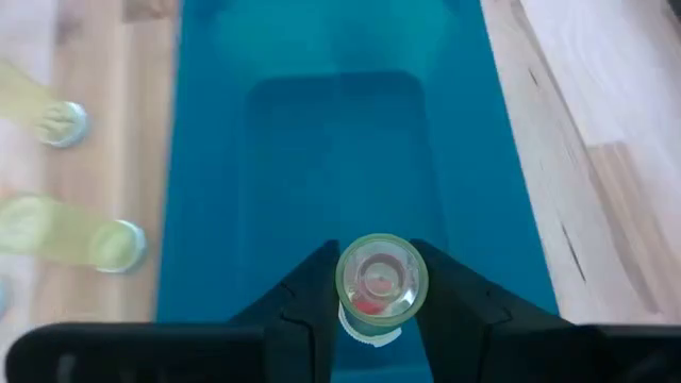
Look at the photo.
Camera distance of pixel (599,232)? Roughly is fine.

approx. 18 cm

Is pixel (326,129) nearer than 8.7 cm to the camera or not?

no

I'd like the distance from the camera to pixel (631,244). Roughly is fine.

approx. 18 cm

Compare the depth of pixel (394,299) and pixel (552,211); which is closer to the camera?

pixel (394,299)

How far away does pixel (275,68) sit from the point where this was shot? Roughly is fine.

approx. 20 cm

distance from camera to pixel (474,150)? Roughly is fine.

approx. 16 cm

